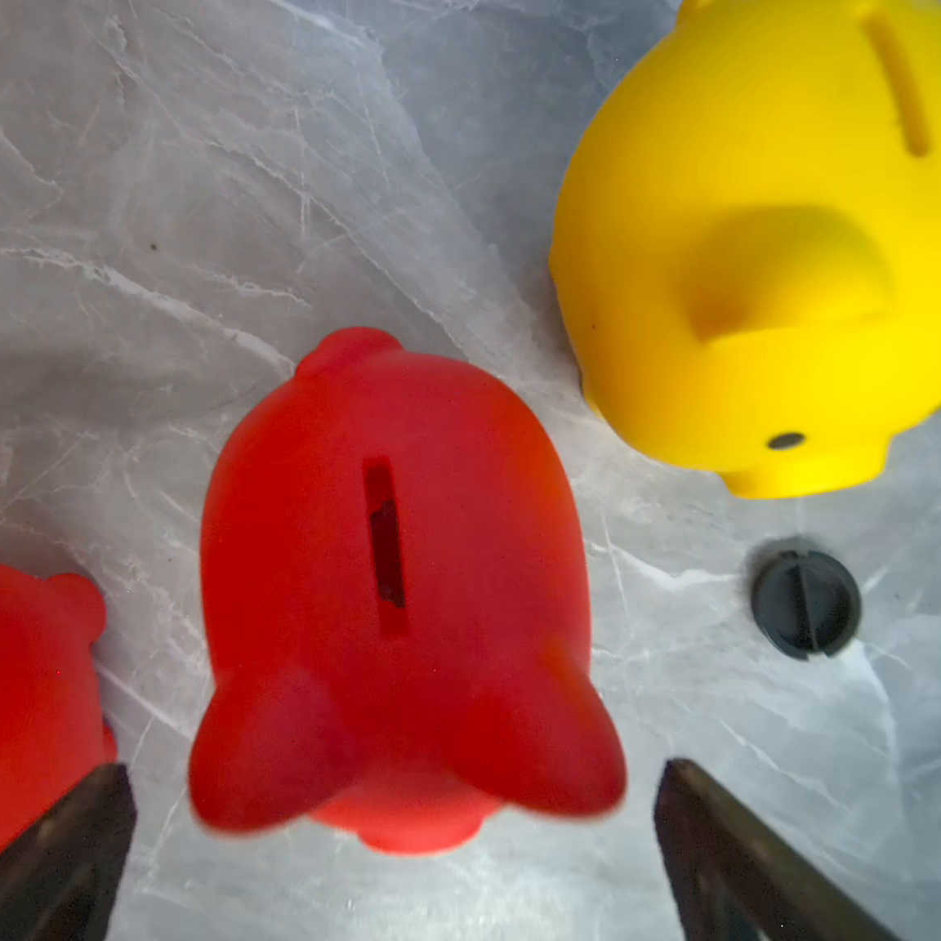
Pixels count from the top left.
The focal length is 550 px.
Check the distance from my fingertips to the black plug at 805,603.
6.9 inches.
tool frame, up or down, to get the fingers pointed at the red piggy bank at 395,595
Up.
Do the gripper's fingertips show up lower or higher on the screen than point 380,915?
Higher.
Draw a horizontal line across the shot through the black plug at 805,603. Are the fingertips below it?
Yes.
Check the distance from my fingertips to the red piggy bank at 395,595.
1.3 inches.
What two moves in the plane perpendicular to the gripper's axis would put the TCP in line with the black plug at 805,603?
Right by 5.7 inches, down by 1.4 inches.
